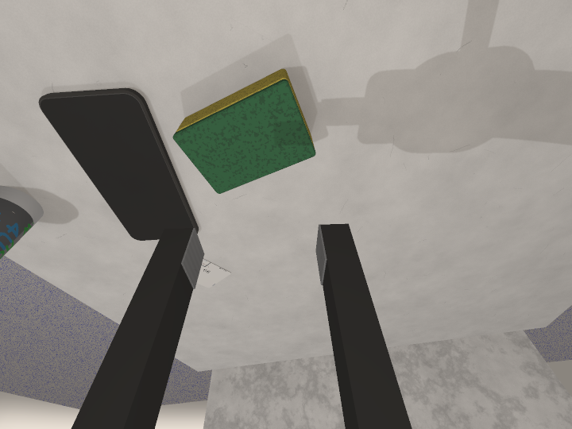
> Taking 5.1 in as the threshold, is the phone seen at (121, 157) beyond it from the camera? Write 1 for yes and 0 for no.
1
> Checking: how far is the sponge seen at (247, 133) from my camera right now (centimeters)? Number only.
17.5
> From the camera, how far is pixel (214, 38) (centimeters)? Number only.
16.5
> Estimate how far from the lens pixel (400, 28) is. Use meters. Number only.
0.165
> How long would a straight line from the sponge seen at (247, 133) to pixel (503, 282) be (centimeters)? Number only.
46.7
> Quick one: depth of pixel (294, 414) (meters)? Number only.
0.608
